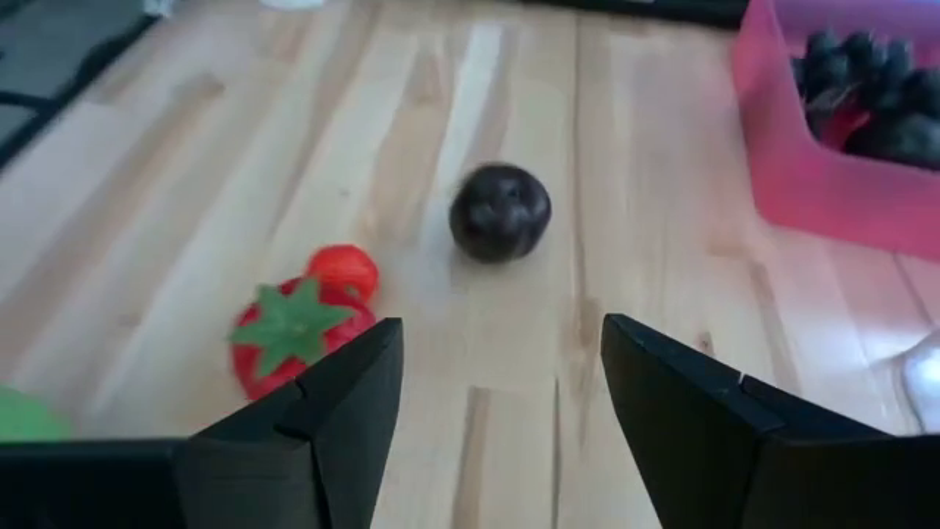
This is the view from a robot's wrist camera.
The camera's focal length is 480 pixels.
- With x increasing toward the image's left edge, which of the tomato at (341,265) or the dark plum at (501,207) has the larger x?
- The tomato
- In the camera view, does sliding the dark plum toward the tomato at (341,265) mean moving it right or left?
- Left
